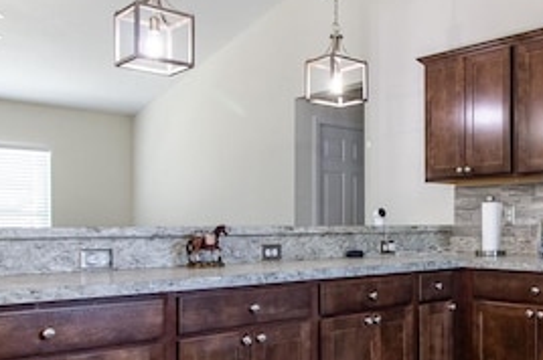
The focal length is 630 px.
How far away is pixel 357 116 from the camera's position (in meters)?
5.94

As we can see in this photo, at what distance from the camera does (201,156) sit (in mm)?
7131

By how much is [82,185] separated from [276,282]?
19.4 feet

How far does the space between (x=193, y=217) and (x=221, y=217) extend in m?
0.52

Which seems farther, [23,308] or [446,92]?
[446,92]

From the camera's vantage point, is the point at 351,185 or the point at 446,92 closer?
the point at 446,92

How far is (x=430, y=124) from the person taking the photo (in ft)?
13.2

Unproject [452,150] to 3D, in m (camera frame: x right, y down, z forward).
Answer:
(1.12, -0.19, 3.85)

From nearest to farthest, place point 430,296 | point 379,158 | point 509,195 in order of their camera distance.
point 430,296
point 509,195
point 379,158

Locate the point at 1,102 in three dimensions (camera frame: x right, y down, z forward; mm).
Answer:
(-2753, -756, 7712)

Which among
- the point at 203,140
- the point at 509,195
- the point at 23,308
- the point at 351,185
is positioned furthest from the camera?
the point at 203,140

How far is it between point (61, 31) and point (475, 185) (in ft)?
12.9

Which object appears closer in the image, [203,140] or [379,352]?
[379,352]

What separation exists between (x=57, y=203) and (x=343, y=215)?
3765 millimetres

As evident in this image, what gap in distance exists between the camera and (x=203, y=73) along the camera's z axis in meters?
7.21

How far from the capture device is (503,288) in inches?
123

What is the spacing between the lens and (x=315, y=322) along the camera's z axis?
2737 mm

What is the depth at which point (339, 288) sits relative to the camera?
2.83 meters

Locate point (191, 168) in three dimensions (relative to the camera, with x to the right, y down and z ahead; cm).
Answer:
(-80, -9, 728)

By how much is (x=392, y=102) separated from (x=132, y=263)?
2597mm

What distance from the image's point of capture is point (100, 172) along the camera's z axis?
8.26 metres

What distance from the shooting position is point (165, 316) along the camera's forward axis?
7.64 ft

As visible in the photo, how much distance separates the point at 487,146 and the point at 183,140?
4.41 meters
